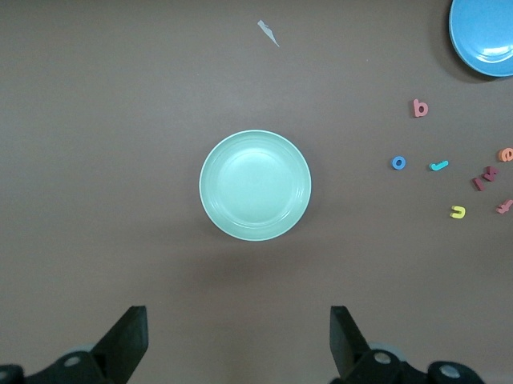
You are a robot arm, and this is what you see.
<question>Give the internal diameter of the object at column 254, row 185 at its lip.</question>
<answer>0.19 meters</answer>
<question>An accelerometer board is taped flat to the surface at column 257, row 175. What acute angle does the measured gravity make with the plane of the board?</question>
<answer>89°</answer>
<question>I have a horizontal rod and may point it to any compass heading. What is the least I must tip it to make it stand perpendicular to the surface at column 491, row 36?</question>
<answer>89°</answer>
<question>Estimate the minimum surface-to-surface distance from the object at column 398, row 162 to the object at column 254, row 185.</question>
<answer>0.16 meters</answer>
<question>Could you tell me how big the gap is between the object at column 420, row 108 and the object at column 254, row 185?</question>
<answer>0.22 meters</answer>
